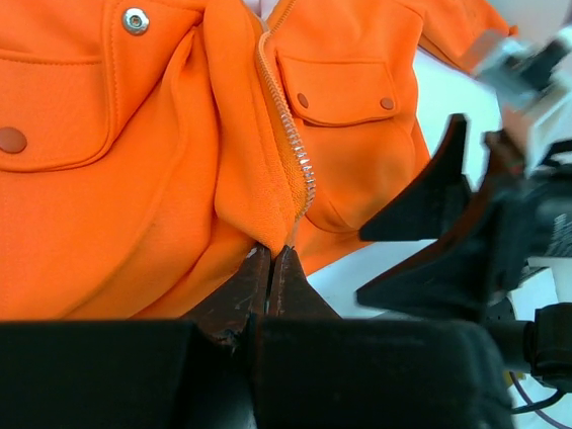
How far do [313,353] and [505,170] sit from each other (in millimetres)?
204

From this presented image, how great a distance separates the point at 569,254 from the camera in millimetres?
230

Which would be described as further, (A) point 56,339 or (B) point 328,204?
(B) point 328,204

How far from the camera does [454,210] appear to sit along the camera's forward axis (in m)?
0.301

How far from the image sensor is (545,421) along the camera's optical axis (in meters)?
0.587

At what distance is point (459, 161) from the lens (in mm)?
282

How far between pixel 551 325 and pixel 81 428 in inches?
20.17

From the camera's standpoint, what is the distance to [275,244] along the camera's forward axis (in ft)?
0.449

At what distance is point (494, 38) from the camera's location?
0.206 metres

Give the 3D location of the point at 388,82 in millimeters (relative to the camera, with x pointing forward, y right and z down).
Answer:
(436, 113, -146)

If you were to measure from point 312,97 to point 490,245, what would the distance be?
8.67 inches

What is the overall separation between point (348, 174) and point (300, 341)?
0.363 m

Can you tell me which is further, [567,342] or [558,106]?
[567,342]

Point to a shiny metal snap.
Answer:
[136,20]

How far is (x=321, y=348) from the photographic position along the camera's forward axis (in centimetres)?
3.3

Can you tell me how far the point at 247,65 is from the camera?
17.4 centimetres

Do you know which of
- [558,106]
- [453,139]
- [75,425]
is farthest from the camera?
[453,139]

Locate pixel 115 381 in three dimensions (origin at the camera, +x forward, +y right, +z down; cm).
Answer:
(3.1, -1.3, 1.3)
